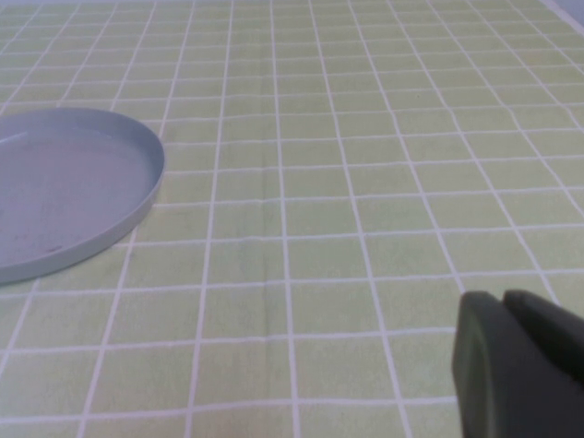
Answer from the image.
Query: Depth reading at the spot at pixel column 504, row 133, in cm? Round it. Just the number.
Result: 43
Query: Tell me which of the spot at pixel column 413, row 267 and the spot at pixel column 301, row 142 is more distant from the lens.
Result: spot at pixel column 301, row 142
Query: If I'm looking through this camera, how far away is the spot at pixel column 509, row 238, in cm? Round it. Just the number.
Result: 34
Query: Would you say the spot at pixel column 335, row 91 or the spot at pixel column 316, row 237 is farther from the camera?
Result: spot at pixel column 335, row 91
Query: Distance of the spot at pixel column 349, row 200 from camera < 80cm? Write 1 for yes and 0 for no.
Result: 1
Query: What distance is there between the spot at pixel column 349, row 200 and the spot at pixel column 301, row 142, in cm? Round it. Just the number.
Result: 8
